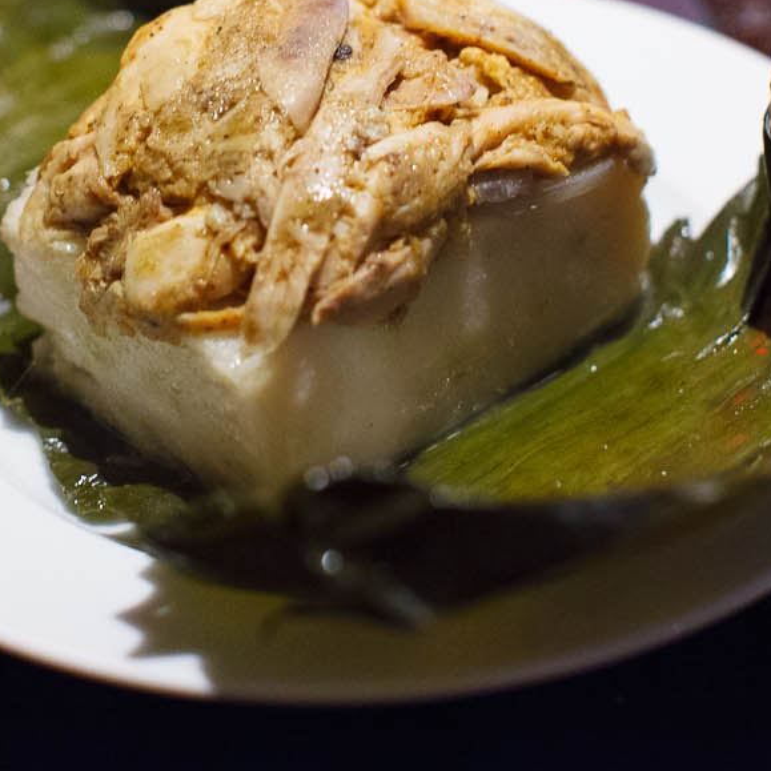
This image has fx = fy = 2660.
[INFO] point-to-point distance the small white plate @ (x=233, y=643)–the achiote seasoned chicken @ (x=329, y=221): 0.05m
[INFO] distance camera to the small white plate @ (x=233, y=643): 0.32m
